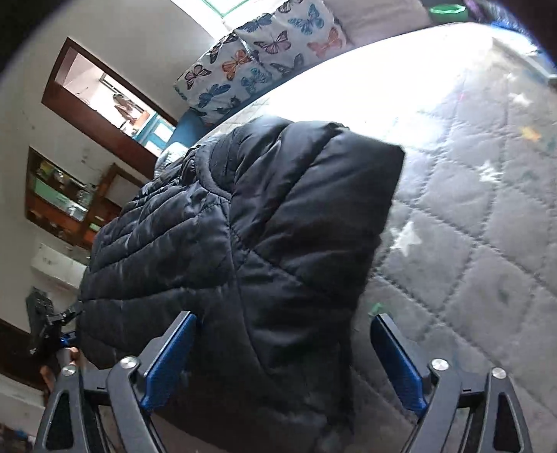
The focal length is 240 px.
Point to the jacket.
266,251
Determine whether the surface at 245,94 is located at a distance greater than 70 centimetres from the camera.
Yes.
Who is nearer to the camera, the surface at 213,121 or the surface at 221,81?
surface at 221,81
